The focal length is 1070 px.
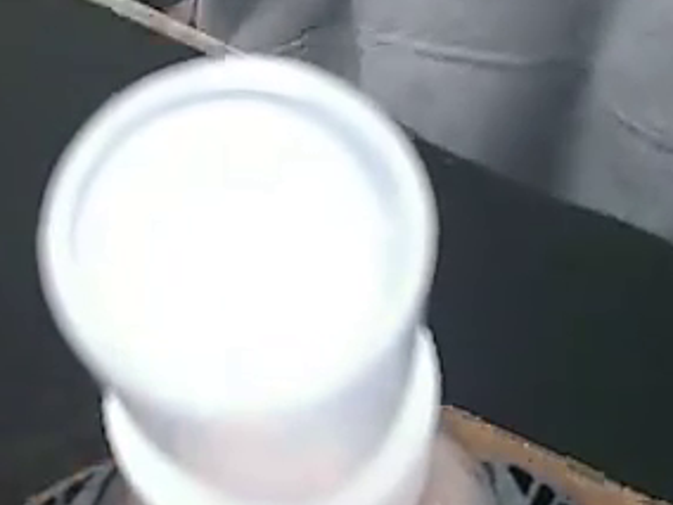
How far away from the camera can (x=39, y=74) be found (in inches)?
18.11

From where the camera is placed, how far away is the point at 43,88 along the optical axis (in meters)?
0.45

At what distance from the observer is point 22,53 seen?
0.47 metres

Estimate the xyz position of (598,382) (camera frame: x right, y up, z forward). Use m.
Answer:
(0.090, -0.045, 0.370)

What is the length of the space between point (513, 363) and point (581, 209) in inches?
3.83

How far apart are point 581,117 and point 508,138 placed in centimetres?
4.5

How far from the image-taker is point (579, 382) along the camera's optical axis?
1.209 feet

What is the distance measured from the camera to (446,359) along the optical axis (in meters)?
0.37

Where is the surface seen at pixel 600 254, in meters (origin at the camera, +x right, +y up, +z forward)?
(0.103, -0.001, 0.420)

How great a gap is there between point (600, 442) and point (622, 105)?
334 millimetres

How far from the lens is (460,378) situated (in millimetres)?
363

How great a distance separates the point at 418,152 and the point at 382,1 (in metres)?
0.21

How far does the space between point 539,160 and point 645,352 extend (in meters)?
0.31

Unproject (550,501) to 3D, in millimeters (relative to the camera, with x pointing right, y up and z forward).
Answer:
(24, -28, 119)

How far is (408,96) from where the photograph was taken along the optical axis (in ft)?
2.15

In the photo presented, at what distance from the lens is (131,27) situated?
1.628ft

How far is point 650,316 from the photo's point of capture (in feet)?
1.30
